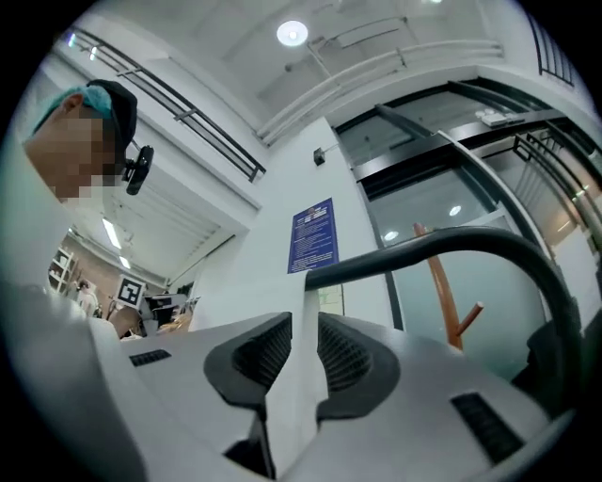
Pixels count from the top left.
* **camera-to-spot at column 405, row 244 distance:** 11.0 cm
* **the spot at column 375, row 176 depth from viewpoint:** 107.3 cm
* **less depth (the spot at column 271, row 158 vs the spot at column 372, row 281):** the spot at column 372, row 281
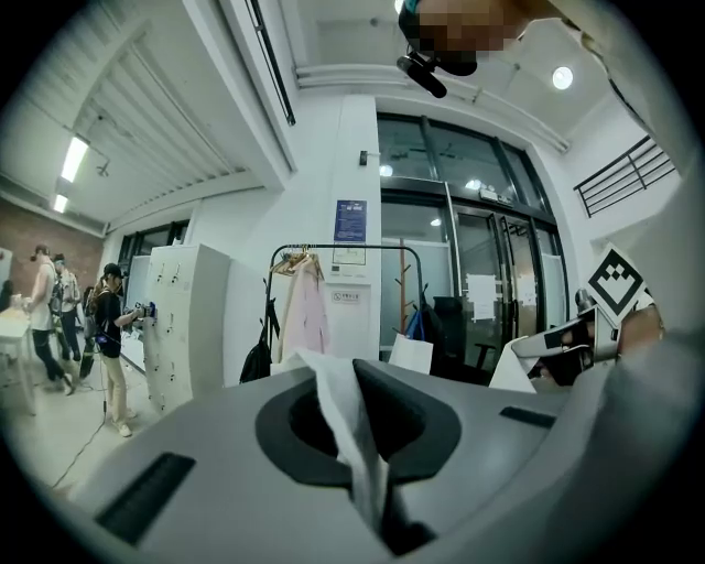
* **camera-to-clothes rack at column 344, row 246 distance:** 115.4 cm
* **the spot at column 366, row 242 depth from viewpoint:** 153.2 cm
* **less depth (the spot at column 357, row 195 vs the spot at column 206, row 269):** the spot at column 206, row 269
